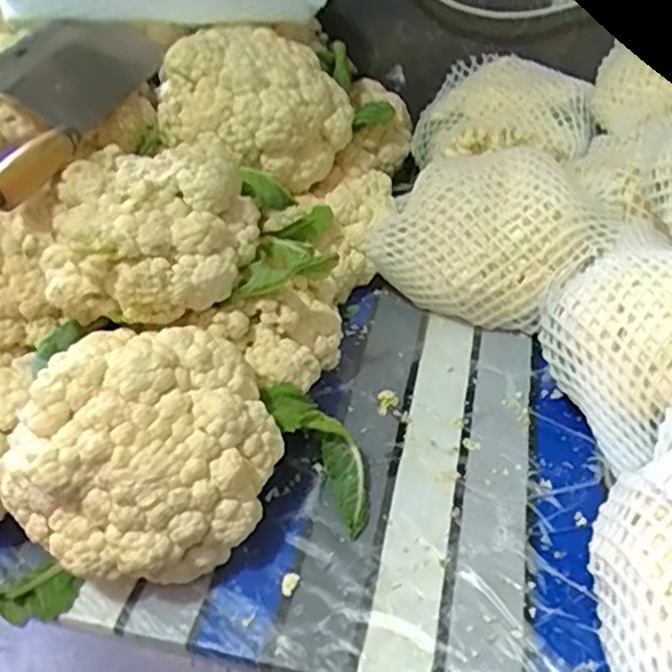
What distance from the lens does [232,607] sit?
0.495 meters

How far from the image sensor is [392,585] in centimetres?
49.7

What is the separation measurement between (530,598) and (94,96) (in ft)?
1.864

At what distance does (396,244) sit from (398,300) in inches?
3.18

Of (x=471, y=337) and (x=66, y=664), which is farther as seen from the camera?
(x=66, y=664)

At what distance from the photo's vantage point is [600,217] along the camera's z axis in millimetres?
639

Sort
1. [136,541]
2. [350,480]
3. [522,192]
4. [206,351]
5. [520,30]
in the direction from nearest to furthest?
[136,541]
[206,351]
[350,480]
[522,192]
[520,30]

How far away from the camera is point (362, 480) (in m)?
0.552

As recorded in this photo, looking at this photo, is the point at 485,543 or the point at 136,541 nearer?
the point at 136,541

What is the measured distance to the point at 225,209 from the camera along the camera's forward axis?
21.10 inches

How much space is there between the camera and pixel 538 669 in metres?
0.445

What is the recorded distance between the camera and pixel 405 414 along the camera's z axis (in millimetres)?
618

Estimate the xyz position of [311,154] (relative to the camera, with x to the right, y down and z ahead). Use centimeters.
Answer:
(-2.4, -17.9, 67.1)

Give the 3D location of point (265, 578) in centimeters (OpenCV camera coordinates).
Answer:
(-5.2, 18.1, 50.8)

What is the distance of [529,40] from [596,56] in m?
0.085

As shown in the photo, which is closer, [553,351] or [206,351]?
[206,351]

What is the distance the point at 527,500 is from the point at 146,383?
308mm

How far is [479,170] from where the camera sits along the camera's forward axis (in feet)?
2.236

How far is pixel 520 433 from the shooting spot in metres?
0.590

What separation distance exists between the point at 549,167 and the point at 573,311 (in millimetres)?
173

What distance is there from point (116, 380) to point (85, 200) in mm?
155

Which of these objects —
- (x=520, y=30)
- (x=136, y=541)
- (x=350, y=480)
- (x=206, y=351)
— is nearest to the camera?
(x=136, y=541)

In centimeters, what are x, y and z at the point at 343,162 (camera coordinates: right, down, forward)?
(0.8, -19.0, 74.8)
